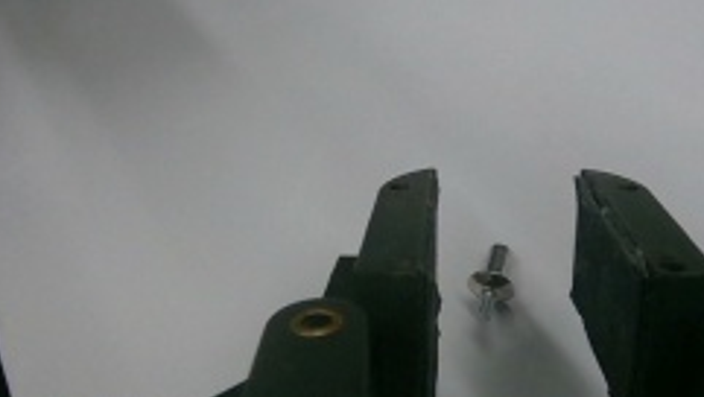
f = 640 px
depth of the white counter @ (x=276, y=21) Roughly 7.5 inches.
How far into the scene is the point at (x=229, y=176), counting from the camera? Roughly 6.4 inches.
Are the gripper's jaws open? Yes, they are apart.
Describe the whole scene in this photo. Two dark gripper jaws reach in from the bottom of the view over a plain, pale surface. A small, shiny metal piece that looks like a screw or bolt lies in the gap between them. The rest of the surface is empty, with some soft shadows.
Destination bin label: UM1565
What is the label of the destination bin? The destination bin label is UM1565.
